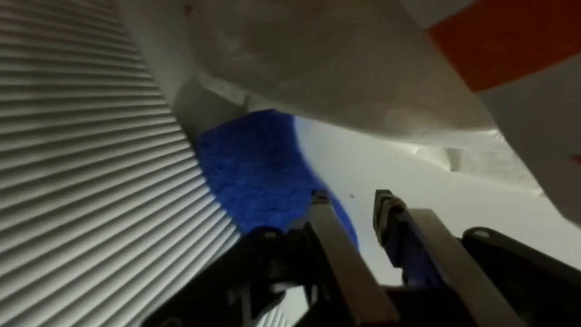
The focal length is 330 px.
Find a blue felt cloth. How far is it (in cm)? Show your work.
Position in the image: (263, 182)
Edges: (214, 194), (302, 155)
Apparent size = sqrt((302 - 214)^2 + (194 - 155)^2) = 96 px
Physical size: about 6.0 cm
Distance = focal length * physical size / apparent size = 330 * 6.0 / 96 = 20.6 cm
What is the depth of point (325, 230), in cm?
12.0
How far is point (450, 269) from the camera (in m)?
0.094
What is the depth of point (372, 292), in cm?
8.1
